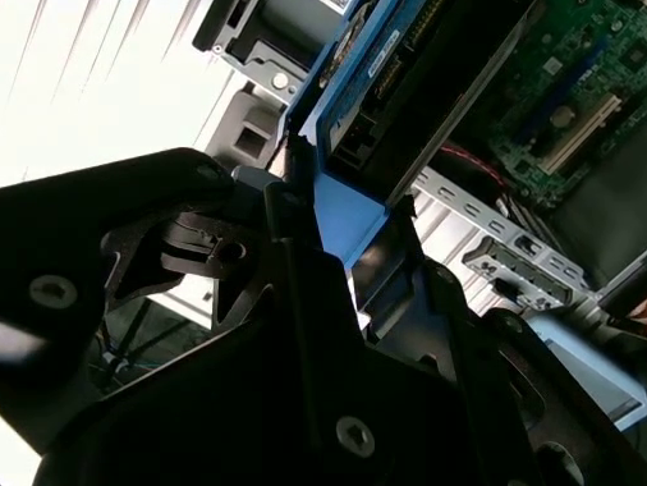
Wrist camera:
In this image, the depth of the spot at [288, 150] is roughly 14.6 cm.
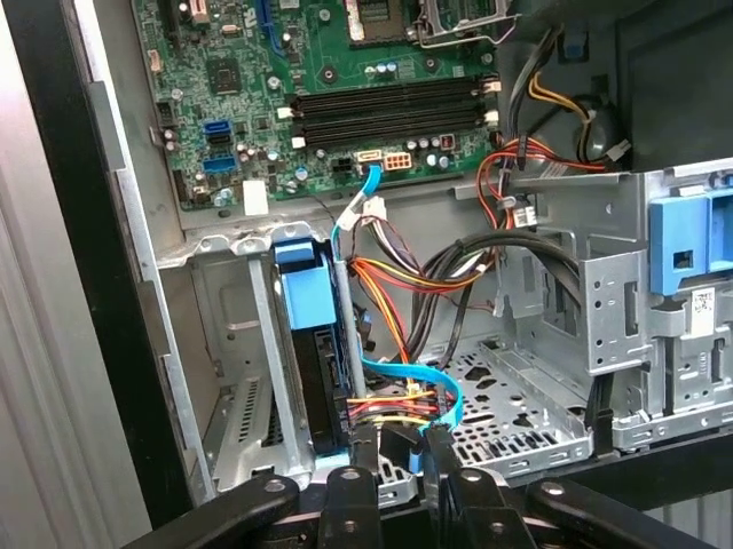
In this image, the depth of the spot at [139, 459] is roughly 19.0 cm.
